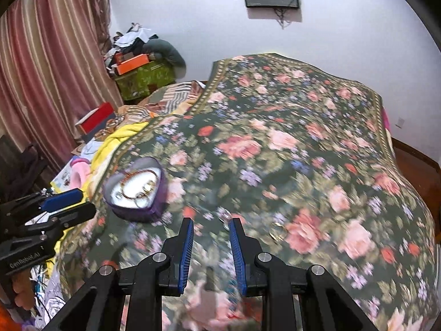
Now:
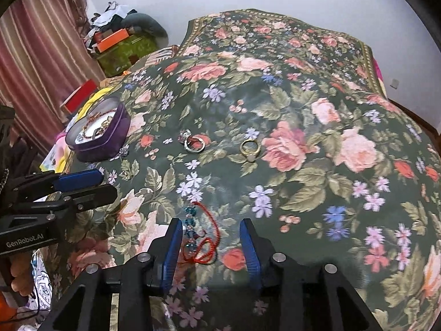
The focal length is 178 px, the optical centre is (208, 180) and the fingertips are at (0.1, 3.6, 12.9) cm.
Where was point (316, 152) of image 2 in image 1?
[326, 240]
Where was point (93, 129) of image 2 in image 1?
[134, 190]
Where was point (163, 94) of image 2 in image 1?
[201, 163]
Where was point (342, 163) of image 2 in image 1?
[343, 251]
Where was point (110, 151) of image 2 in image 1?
[152, 216]
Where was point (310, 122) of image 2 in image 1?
[326, 210]
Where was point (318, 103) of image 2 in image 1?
[334, 193]
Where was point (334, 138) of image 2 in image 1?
[342, 228]
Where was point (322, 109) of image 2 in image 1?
[337, 199]
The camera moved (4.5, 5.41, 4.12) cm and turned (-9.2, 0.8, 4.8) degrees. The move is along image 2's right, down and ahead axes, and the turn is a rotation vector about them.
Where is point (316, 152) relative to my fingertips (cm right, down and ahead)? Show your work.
Same point in image 1: (326, 240)
Lens distortion: too large to triangulate
Depth ≈ 13.3 cm
Right of the camera ≈ 9.4 cm
Down from the camera ≈ -2.4 cm
From the fingertips = (right, down, depth) − fingertips = (9.4, -2.4, 13.3) − (0.1, 3.6, 12.9) = (9.3, -6.0, 0.4) cm
Would closing now pinch that exact spot? no
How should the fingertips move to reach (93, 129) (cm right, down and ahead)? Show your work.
Same point in image 1: (134, 190)
Lens distortion: too large to triangulate
Depth ≈ 19.9 cm
Right of the camera ≈ -15.8 cm
Down from the camera ≈ -7.1 cm
From the fingertips = (right, down, depth) − fingertips = (-15.8, -7.1, 19.9) − (0.1, 3.6, 12.9) = (-15.9, -10.7, 7.0) cm
Would closing now pinch that exact spot? no
